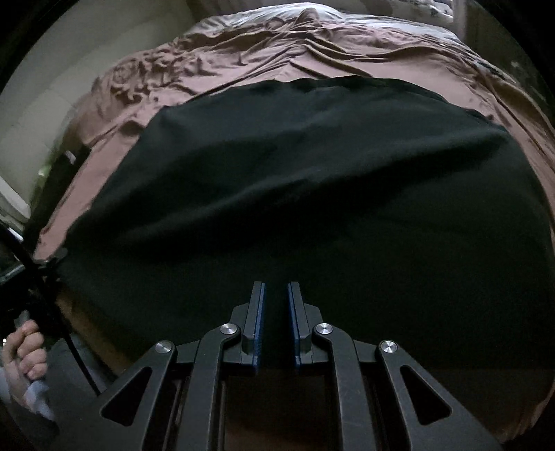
Taking the spot at (358,412) as the reference, the spot at (335,296) is farther away by 9 centimetres.
Taking the spot at (195,386) as the reference, the spot at (153,304) is farther away by 9 centimetres.
Taking the spot at (372,311) as the reference, the spot at (416,214) is farther away by 2 centimetres.
The camera is separated from the spot at (117,330) by 13 centimetres.
Measured point to point, the spot at (416,214) and the spot at (117,330) are 24 centimetres apart.
